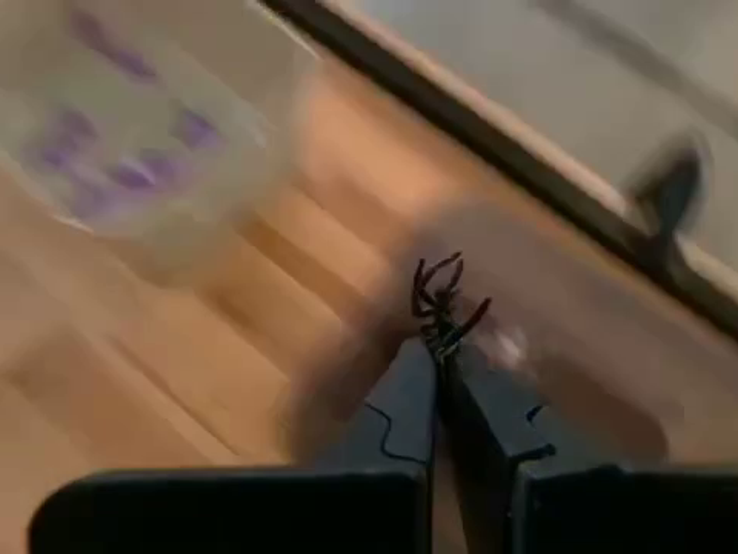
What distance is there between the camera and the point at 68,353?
0.878 ft

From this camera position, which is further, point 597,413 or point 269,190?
point 269,190

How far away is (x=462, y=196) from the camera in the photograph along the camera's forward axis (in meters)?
0.324

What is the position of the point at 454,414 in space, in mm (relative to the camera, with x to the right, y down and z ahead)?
(15, 24, 85)

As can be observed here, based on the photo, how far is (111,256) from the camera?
289 mm

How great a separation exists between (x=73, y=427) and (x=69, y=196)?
130 mm

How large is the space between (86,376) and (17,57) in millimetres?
201

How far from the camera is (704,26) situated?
62.96 inches

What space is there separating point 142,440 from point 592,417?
0.241 m

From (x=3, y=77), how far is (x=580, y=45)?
5.223 feet

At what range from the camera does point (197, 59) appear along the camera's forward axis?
334mm

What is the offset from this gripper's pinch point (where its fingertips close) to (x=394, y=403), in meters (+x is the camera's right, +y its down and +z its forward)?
(-0.013, 0.000, -0.034)

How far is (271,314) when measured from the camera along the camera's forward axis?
0.285 m

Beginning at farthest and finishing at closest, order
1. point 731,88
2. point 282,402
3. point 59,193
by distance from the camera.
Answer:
1. point 731,88
2. point 59,193
3. point 282,402

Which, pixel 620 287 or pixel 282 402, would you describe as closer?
pixel 282 402

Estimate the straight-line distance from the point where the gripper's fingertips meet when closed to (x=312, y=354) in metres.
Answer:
0.178

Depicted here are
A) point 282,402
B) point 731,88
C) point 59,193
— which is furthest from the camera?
point 731,88

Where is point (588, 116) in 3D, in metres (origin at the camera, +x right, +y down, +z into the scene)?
(0.632, -0.463, 1.395)

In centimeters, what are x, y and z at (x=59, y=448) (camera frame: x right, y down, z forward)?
(-15.1, 8.4, 25.0)

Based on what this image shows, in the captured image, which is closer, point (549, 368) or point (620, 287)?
point (549, 368)

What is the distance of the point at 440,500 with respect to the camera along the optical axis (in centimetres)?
25.2

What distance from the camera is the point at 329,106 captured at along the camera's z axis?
0.340 m

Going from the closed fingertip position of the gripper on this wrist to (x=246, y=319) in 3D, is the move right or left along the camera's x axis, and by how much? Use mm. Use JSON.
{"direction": "left", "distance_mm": 85}

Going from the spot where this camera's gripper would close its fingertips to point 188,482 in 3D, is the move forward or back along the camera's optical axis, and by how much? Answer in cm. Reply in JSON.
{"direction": "back", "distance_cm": 7.3}

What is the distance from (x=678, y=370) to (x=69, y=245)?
362mm

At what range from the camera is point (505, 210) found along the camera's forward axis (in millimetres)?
324

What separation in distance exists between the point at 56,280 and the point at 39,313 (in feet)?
0.063
